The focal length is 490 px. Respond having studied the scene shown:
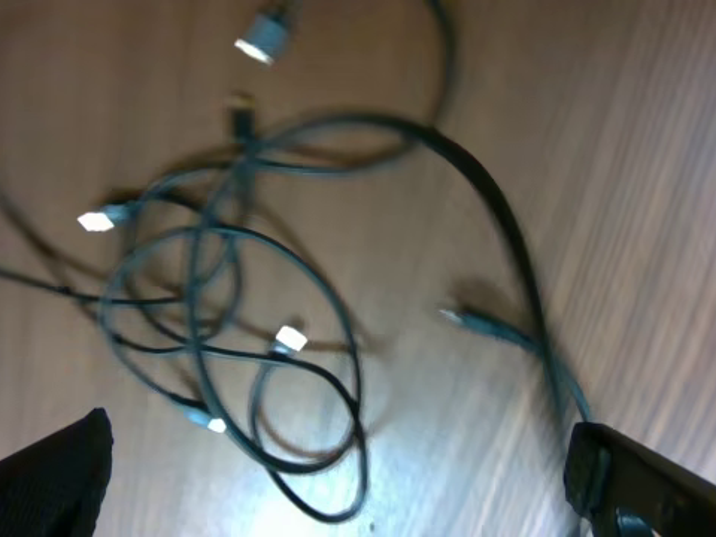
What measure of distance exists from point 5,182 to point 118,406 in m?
0.195

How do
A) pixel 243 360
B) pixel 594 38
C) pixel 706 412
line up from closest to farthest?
pixel 594 38, pixel 706 412, pixel 243 360

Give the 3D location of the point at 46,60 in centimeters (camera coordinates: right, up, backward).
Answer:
(-21.8, 14.6, -33.0)

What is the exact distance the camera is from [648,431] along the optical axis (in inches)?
11.35

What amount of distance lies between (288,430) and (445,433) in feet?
0.368

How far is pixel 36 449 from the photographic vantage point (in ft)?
0.242

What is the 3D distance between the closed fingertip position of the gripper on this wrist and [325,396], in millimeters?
248

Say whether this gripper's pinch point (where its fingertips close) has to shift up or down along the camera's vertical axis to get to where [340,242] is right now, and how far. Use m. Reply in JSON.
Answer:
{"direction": "up", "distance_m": 0.051}

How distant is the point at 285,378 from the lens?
0.340 m

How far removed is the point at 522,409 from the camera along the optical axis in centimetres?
30.4

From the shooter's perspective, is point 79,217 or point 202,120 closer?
point 202,120

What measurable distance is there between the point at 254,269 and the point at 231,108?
0.345 feet

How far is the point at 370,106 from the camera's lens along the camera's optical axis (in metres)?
0.284

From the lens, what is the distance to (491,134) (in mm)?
272

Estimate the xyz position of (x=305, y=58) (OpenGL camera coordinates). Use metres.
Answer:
(-0.032, 0.125, -0.287)

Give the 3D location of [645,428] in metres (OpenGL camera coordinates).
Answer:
(0.170, -0.095, -0.289)

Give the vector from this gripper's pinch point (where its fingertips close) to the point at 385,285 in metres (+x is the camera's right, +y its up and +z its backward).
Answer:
(0.020, 0.024, -0.212)

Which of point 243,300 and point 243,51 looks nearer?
point 243,51

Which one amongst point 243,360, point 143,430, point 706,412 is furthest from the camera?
point 143,430

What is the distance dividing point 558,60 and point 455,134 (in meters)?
0.064

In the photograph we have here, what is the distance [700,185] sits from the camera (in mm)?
254

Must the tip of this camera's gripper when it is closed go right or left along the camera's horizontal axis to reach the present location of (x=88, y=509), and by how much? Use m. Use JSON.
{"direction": "left", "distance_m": 0.046}

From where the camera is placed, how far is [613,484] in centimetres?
8.3

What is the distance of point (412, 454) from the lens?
0.331 m

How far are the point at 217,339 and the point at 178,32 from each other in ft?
0.678

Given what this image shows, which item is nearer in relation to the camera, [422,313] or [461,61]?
[461,61]

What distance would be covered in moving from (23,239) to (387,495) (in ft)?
1.113
